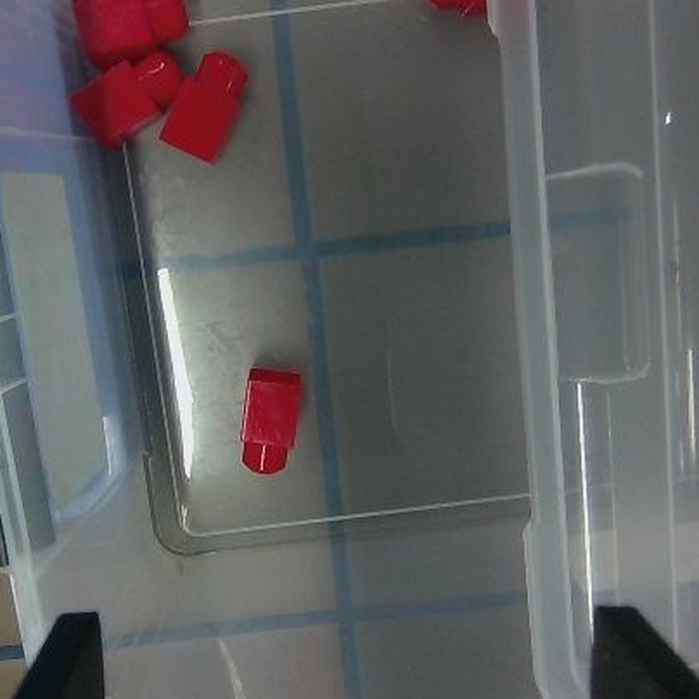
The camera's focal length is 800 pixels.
1. Does the ray from the fingers go within 1.7 inches of the lone block? True or false?
true
